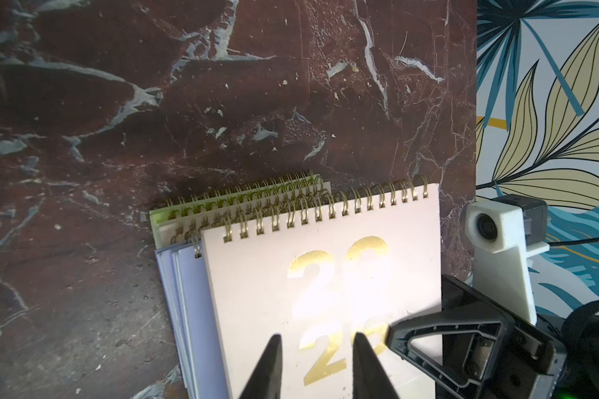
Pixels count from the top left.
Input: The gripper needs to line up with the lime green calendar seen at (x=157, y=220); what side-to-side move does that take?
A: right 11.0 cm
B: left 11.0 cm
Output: B
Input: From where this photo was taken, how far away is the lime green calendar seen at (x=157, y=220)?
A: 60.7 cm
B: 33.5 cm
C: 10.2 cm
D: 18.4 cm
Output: D
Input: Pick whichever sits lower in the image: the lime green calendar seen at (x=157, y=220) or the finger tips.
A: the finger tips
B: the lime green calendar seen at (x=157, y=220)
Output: A
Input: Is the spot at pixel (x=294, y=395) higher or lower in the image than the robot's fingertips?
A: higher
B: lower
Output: B
